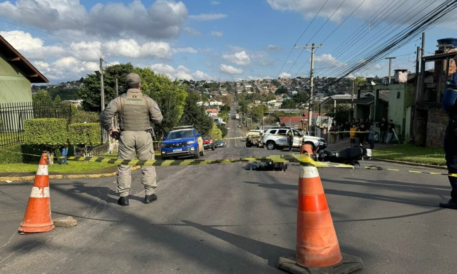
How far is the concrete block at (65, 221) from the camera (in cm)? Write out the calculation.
Edges: (53, 222), (77, 221)
Actual size ~ 32.7 cm
Size in the image = sqrt((77 - 53)**2 + (222 - 221)**2) = 24 px
Focal length ~ 350 px
Distance = focal length * actual size / size in the image = 350 * 32.7 / 24 = 476.9 cm
